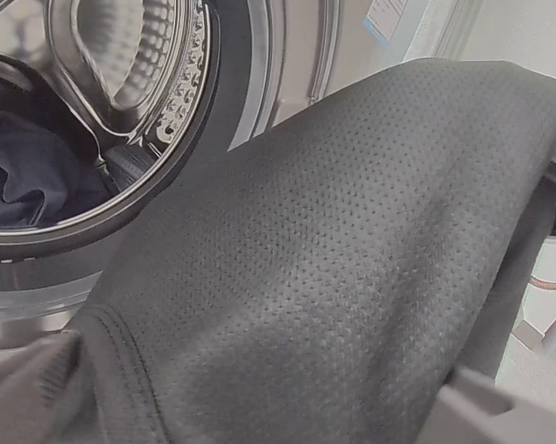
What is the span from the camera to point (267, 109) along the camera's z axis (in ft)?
0.84

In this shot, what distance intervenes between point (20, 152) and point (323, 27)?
1.085 ft

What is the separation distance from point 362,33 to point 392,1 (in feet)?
0.18

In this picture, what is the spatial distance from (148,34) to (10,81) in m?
0.21

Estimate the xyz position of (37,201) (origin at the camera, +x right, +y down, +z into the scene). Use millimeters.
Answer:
(-228, -13, 264)

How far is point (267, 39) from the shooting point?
0.682 feet

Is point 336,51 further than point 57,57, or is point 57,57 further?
point 57,57

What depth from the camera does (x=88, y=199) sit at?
1.110ft

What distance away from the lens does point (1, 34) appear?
25.8 cm

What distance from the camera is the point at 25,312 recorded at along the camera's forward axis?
20.8cm

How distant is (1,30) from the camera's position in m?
0.26

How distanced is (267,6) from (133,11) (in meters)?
0.31

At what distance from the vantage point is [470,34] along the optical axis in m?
1.92

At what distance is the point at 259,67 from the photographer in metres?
0.22

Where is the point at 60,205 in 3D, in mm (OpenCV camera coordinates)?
(-219, -11, 290)

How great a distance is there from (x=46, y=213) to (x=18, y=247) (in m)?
0.05

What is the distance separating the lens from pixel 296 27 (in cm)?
22.5

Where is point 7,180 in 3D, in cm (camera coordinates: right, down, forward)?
(-26.2, -3.3, 25.5)

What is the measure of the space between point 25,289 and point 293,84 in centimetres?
27.0
